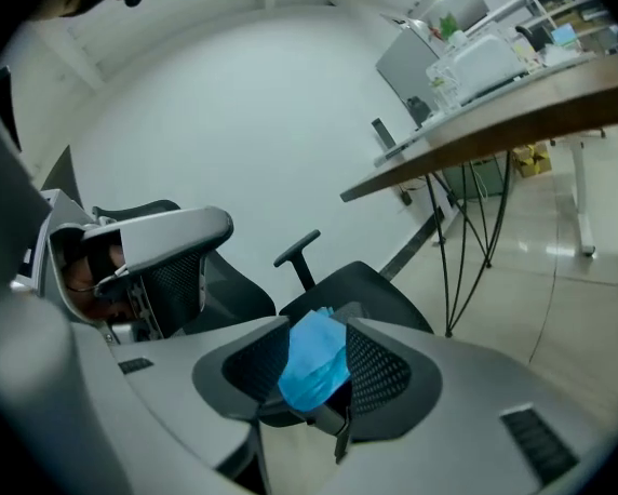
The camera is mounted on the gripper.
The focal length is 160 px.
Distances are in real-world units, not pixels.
**Question:** I'm wondering how far pixel (x=217, y=259) is from pixel (x=374, y=97). A rough figure will do.
**Answer:** Roughly 151 cm.

**Question:** Pixel (x=361, y=191) — depth? A rough figure will do.
**Answer:** Roughly 32 cm.

**Question:** Could you estimate how far pixel (x=374, y=97) is from the camera? A rough figure will do.
**Answer:** Roughly 90 cm.

